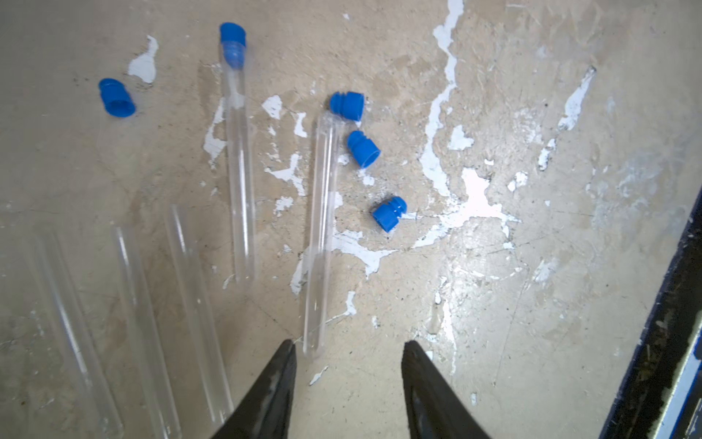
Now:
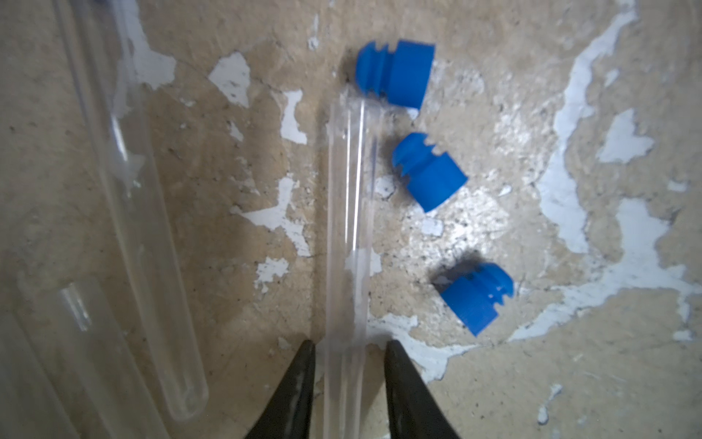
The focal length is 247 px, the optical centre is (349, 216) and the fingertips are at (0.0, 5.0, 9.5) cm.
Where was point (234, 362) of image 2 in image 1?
[257, 260]
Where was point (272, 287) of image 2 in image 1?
[283, 213]
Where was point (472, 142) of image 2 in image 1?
[387, 138]
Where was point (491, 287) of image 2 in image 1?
[395, 206]
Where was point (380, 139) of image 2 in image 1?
[341, 136]
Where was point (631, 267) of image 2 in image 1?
[474, 205]
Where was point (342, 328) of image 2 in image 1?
[320, 237]
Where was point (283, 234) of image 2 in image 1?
[291, 183]
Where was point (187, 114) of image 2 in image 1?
[249, 121]
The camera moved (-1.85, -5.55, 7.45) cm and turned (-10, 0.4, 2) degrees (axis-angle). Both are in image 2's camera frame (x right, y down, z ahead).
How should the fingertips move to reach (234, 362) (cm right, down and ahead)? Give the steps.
In image 1: (257, 260)
Lens distortion: small
With the camera's turn undone = (257, 260) rotated by (10, -0.4, -2) degrees = (257, 220)
Parallax in y = 220 − 362 = -142 px
Pixels from centre = 220 − 216 = 4 px
Depth = (focal length × move down − pixels from centre × move ahead) / parallax = (247 × (-5.55) − 4 × 7.45) / (-142) = (-1370.85 − 29.8) / (-142) = -1400.65 / (-142) = 9.9 cm
Right of the camera ≈ -4.6 cm
Down from the camera ≈ 5.5 cm
From the fingertips = (right, down, depth) − fingertips = (-4.6, 5.5, 9.9) − (0.0, 5.0, 9.5) = (-4.6, 0.5, 0.4) cm
Would closing now pinch that exact spot? maybe
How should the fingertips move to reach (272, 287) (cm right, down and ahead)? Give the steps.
In image 1: (283, 213)
Lens distortion: small
With the camera's turn undone = (283, 213) rotated by (10, -0.4, -2) degrees = (279, 172)
Parallax in y = 172 − 287 = -115 px
Pixels from centre = 172 − 216 = -44 px
Depth = (focal length × move down − pixels from centre × move ahead) / parallax = (247 × (-5.55) − (-44) × 7.45) / (-115) = (-1370.85 − (-327.8)) / (-115) = -1043.05 / (-115) = 9.1 cm
Right of the camera ≈ -2.8 cm
Down from the camera ≈ 2.4 cm
From the fingertips = (right, down, depth) − fingertips = (-2.8, 2.4, 9.1) − (0.0, 5.0, 9.5) = (-2.8, -2.6, -0.4) cm
Would closing now pinch that exact spot? no
